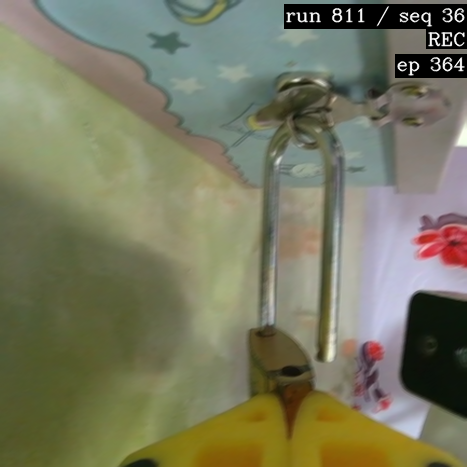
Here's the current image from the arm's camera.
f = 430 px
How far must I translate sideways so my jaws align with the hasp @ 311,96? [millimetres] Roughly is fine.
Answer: right 4 mm
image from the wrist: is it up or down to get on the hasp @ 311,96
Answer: up
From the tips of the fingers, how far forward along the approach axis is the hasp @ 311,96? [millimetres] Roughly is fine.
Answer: 11 mm
